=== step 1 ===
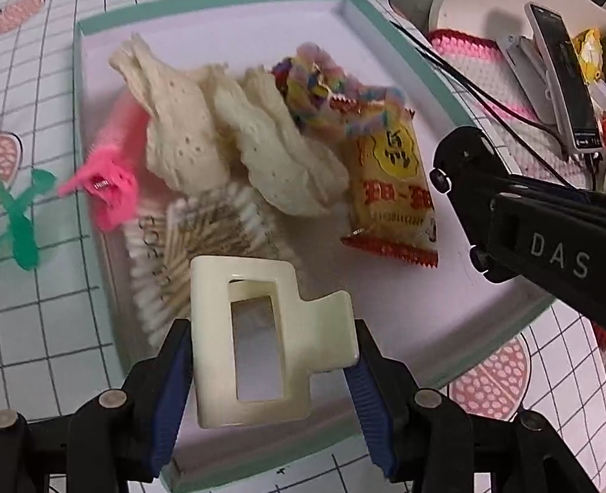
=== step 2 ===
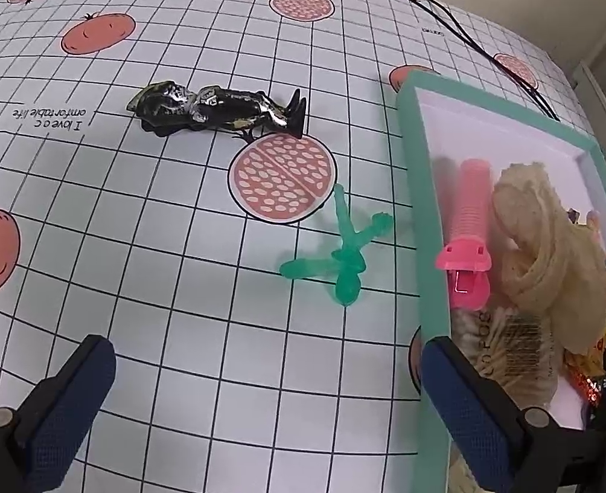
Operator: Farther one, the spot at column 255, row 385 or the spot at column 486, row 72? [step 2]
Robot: the spot at column 486, row 72
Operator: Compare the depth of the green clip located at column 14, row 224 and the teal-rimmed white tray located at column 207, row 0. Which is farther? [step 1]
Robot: the teal-rimmed white tray
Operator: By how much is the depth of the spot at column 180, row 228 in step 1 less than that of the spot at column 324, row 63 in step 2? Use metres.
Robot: 0.120 metres
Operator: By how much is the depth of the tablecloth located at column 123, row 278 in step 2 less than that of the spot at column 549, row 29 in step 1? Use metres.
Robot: 0.099 metres
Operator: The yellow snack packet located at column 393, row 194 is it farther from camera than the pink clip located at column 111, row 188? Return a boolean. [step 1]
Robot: true
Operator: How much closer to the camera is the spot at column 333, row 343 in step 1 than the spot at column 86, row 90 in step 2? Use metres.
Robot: 0.108 metres
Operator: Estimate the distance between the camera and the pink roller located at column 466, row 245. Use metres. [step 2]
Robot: ~0.171 metres
